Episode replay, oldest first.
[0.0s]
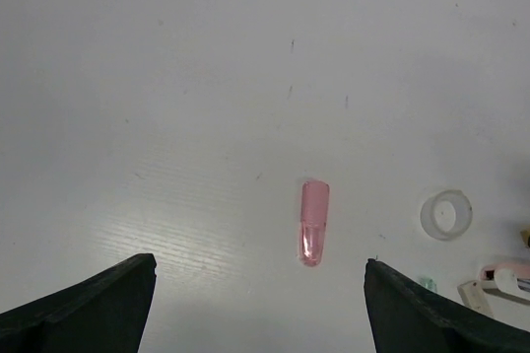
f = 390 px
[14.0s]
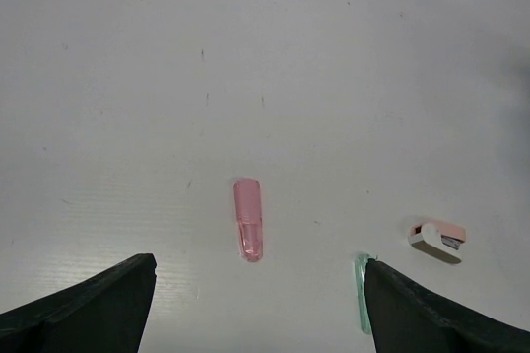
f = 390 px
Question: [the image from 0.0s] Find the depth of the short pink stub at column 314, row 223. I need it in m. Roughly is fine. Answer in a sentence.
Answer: In camera coordinates, the short pink stub at column 314, row 223 has a depth of 0.38 m.

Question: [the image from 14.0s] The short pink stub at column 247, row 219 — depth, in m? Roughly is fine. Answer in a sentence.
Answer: The camera is separated from the short pink stub at column 247, row 219 by 0.40 m.

